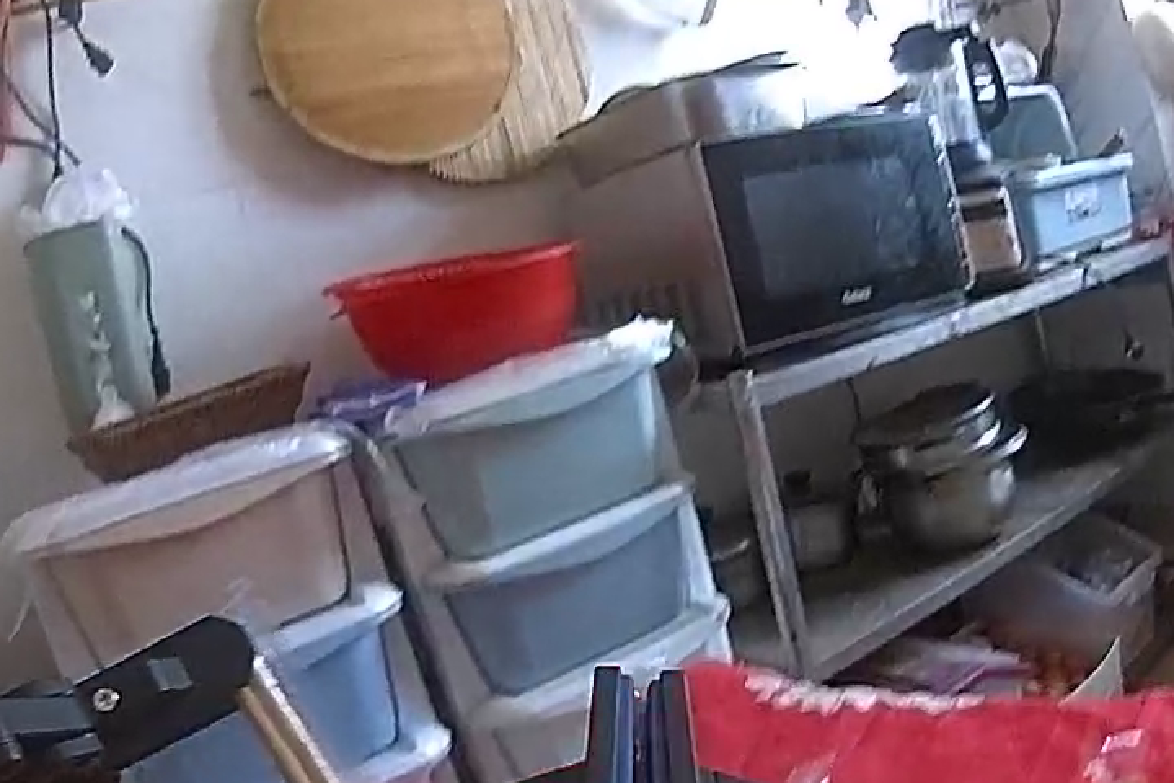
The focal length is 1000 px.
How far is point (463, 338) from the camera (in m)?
1.041
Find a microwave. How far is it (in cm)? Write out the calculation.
Pixel: (759, 238)
Endpoints: (741, 135), (799, 345)
Span in the image = √((799 − 741)² + (345 − 135)²) = 218 px
Physical span ≈ 26.3 cm
Depth = focal length × physical span / span in the image = 1000 × 26.3 / 218 = 120.6 cm
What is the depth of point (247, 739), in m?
0.887
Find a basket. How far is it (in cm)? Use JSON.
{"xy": [260, 402], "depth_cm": 94.4}
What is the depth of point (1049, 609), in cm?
149.7
